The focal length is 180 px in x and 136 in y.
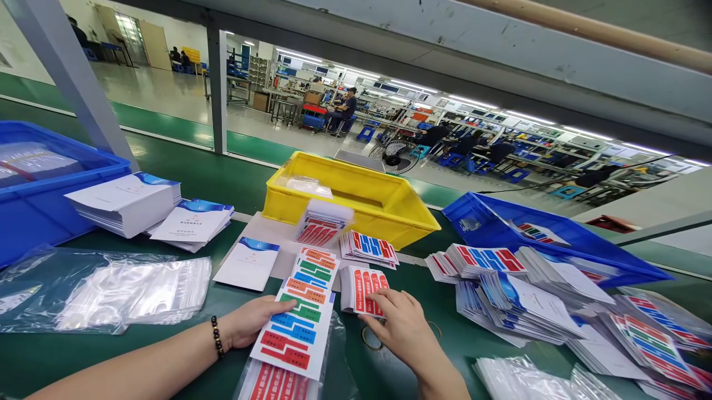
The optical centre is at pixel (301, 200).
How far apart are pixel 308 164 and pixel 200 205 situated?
1.498 ft

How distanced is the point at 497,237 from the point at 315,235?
0.679 meters

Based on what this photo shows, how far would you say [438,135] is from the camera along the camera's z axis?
440.6 cm

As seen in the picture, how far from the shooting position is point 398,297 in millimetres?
306

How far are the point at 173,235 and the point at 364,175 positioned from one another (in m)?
0.654

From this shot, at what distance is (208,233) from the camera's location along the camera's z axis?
36.5 cm

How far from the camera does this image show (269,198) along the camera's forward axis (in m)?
0.481

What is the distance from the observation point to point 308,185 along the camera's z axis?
0.697 metres

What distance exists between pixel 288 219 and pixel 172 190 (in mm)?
306

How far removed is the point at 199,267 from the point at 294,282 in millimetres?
200

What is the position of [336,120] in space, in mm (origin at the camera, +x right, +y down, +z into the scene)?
(959, -2886, 4783)

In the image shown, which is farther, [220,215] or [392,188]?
[392,188]

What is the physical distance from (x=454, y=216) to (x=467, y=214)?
0.054 m

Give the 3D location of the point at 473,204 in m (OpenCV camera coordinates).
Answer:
(0.725, 0.022, 0.737)

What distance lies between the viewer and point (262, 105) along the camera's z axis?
4.740 meters

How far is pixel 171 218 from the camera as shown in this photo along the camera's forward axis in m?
0.373

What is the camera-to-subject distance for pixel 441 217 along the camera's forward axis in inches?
34.22

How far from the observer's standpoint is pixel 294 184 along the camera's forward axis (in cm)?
70.6

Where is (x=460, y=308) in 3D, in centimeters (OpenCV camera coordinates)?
(39.2, 35.2, 43.2)
